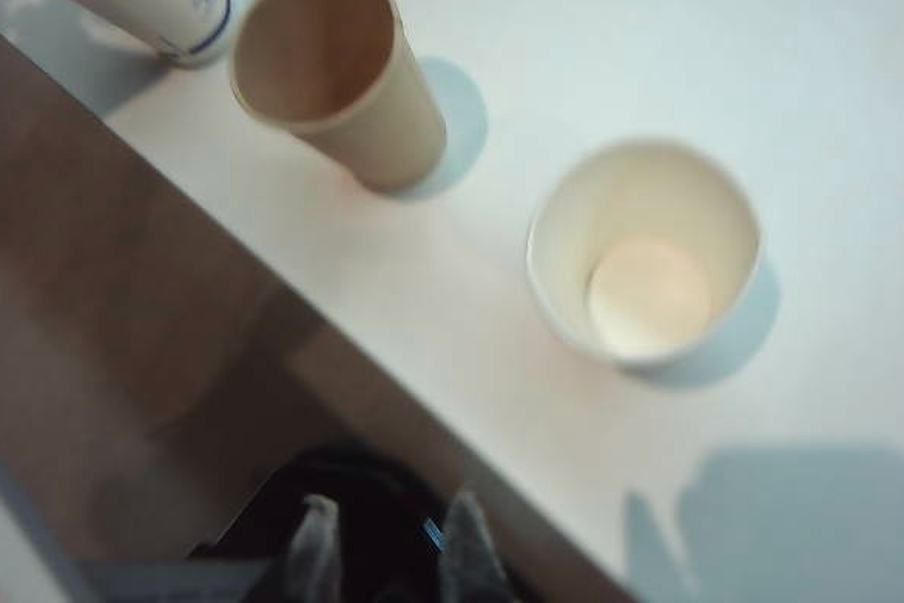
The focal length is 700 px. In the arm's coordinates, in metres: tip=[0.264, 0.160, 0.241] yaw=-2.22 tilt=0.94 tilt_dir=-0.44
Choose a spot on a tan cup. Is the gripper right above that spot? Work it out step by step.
Tan cup: pixel (323, 67)
Going straight down, the gripper lands at: (580, 500)
Offset right in the image ≈ -0.109 m
Offset up in the image ≈ 0.190 m
Image right, in the arm's axes = (cos(yaw), sin(yaw)) = (cos(-2.22), sin(-2.22)) = (-0.605, -0.797)
Image up, in the arm's axes = (-sin(yaw), cos(yaw)) = (0.797, -0.605)
Move = offset right × image right + offset up × image up = -0.109 × (-0.605, -0.797) + 0.190 × (0.797, -0.605) = (0.217, -0.028) m
Goal = tip + move = (0.264, 0.160) + (0.217, -0.028) = (0.481, 0.132) m
Distance to move = √(0.217² + (-0.028)²) = 0.219 m
Lined up (within 0.02 m)? 0.219 ≥ 0.02, so no
